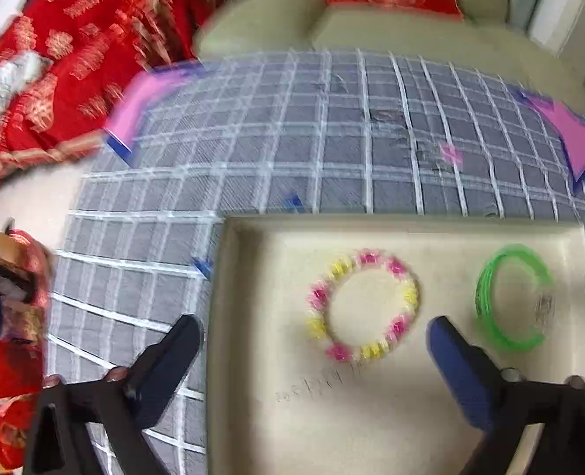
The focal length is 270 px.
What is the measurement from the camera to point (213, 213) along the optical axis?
201 mm

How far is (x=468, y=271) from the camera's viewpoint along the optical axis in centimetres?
16.0

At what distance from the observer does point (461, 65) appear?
242mm

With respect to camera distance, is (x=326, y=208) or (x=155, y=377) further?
(x=326, y=208)

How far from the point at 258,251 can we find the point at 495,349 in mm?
183

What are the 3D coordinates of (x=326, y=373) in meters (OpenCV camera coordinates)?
(0.020, 0.084, 0.150)

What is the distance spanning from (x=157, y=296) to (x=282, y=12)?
58.7 centimetres

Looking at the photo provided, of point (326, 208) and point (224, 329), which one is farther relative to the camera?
point (326, 208)

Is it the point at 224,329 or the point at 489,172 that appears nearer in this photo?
the point at 224,329

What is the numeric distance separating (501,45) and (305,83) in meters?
0.660

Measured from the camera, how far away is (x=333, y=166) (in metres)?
0.202

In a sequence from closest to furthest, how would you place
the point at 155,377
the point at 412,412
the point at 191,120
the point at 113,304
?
1. the point at 155,377
2. the point at 412,412
3. the point at 113,304
4. the point at 191,120

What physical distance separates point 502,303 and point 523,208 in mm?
93

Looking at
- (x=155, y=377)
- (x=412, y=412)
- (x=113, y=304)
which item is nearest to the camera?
(x=155, y=377)

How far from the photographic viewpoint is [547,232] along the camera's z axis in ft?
0.490

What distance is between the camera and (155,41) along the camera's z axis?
0.526m

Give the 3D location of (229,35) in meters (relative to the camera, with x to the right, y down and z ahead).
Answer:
(-0.136, -0.407, 0.426)

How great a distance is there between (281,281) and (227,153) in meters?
0.119

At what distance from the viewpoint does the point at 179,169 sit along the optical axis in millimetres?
220

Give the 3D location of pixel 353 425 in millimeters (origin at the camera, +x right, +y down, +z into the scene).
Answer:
(36, 118, 137)

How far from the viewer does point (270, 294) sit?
0.565ft

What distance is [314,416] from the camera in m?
0.142

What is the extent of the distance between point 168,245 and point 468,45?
69.7 cm
